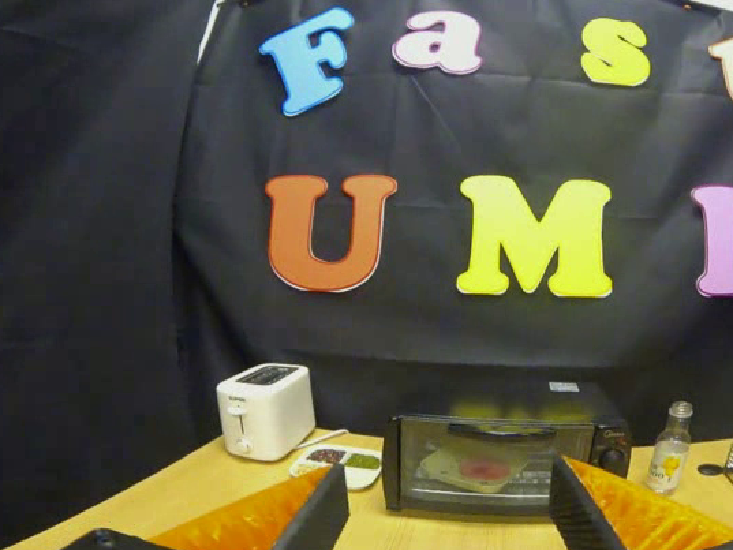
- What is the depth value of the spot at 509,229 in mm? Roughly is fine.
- 878 mm.
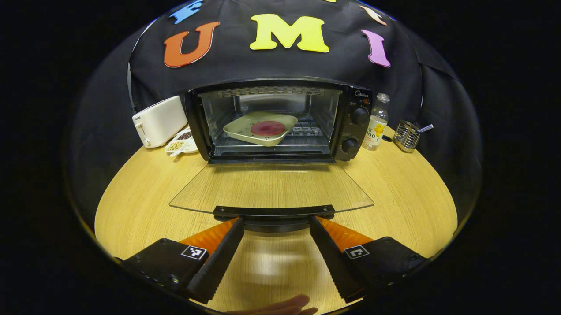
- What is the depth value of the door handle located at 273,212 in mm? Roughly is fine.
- 147 mm.
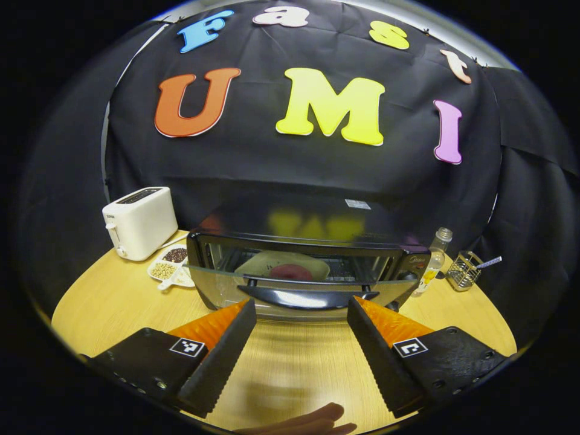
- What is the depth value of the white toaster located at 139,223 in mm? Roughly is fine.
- 365 mm.
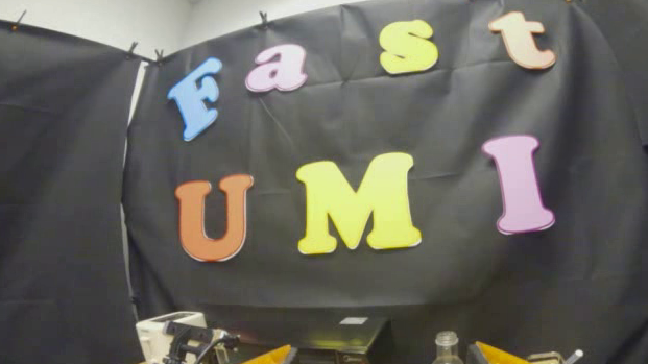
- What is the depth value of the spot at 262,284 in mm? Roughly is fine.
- 1002 mm.
